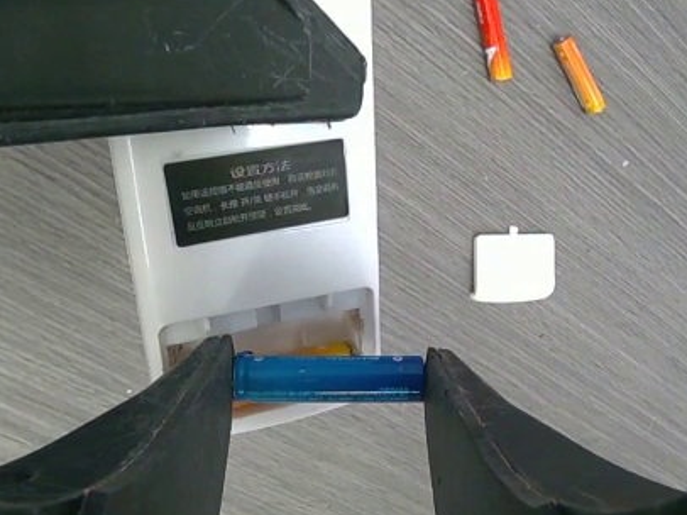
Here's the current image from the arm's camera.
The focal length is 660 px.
In this image, the depth of the spot at (682, 302) is roughly 399 mm.
The depth at the spot at (10, 0) is 99 mm.
From the camera, the spot at (633, 112) is more distant than the spot at (178, 138) by 243 mm.
distance from the spot at (682, 302) to the spot at (434, 77) is roughly 213 mm
In this image, the depth of the spot at (12, 26) is roughly 100 mm.
Relative to the camera, the spot at (434, 77) sits at a depth of 321 mm.
